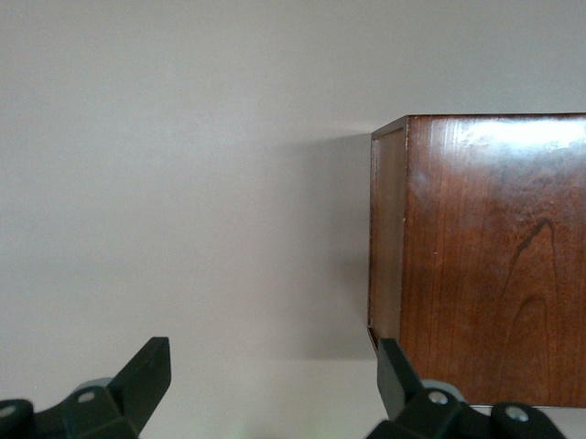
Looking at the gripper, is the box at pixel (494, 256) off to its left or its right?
right
